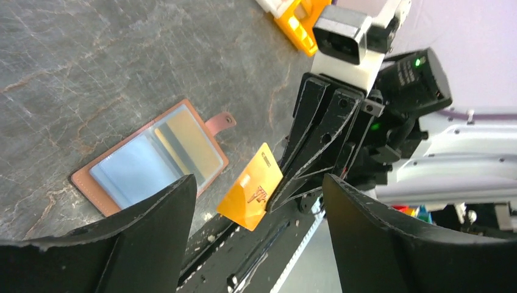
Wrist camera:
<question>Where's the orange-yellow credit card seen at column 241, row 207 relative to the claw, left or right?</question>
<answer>left</answer>
